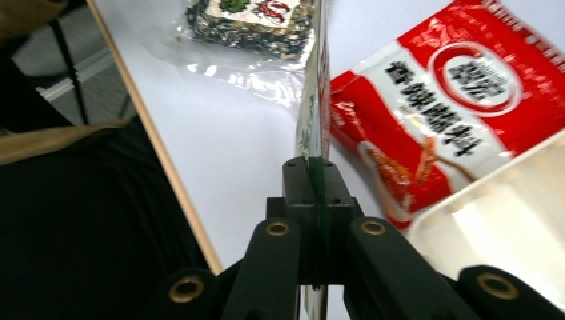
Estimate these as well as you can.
Measured in 3D, the distance from point (x=171, y=152) to point (x=395, y=92) is 0.231 m.
Point (x=395, y=92) lies at roughly 0.271 m from the camera.
Point (x=171, y=152) appears at a camera distance of 0.303 m.
Relative to the camera, point (x=221, y=258) sits at a depth of 0.263 m.
In the real scene, point (x=495, y=118) and point (x=516, y=130) are separated by 0.019 m, point to point.
